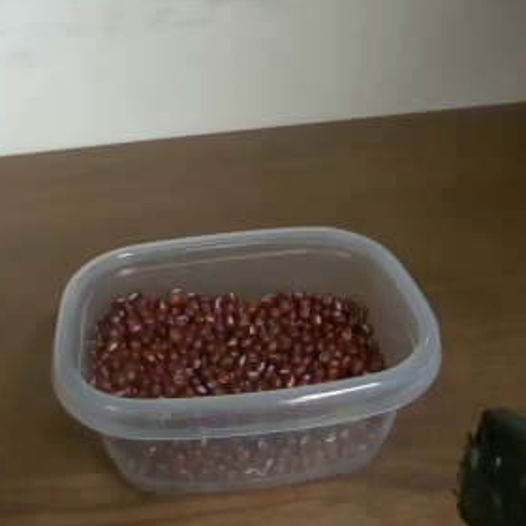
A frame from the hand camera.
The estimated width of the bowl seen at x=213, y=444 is 0.154 metres.
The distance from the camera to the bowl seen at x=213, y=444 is 0.243 metres.
